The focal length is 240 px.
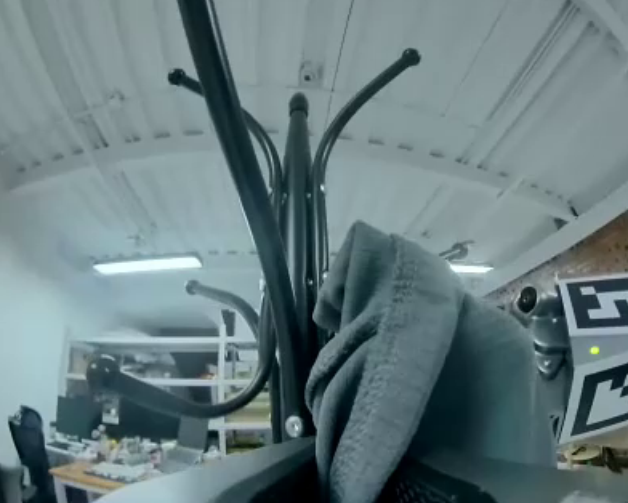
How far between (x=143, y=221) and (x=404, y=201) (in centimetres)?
246.6

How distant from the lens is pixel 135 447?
48.90 inches

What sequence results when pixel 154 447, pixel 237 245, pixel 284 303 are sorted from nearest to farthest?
pixel 284 303 → pixel 154 447 → pixel 237 245

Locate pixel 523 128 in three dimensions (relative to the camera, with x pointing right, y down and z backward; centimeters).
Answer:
(147.7, -99.2, -138.7)

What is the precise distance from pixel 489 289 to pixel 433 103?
2912mm

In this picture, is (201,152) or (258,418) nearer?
(201,152)

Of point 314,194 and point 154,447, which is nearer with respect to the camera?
point 314,194

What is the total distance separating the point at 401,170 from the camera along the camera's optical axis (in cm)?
164.2

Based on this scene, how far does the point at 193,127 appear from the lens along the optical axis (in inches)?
58.90

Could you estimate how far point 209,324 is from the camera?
3662 mm

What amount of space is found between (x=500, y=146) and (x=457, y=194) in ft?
1.917

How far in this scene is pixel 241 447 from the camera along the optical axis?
1.742 m

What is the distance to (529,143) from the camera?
4.834 ft

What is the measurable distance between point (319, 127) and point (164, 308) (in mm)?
3141

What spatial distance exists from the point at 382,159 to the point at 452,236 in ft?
5.225

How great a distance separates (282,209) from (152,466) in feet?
6.662

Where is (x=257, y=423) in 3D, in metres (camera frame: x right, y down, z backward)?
(-0.545, 1.504, -1.791)

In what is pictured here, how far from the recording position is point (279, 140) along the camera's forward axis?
5.159 ft

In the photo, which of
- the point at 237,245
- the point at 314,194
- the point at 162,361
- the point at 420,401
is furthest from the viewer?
the point at 162,361

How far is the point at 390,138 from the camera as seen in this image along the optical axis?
5.321 ft

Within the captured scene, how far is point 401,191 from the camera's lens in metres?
2.055

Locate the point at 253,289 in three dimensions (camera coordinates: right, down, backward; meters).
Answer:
(-0.786, 0.473, -3.102)

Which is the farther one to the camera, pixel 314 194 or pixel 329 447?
pixel 314 194
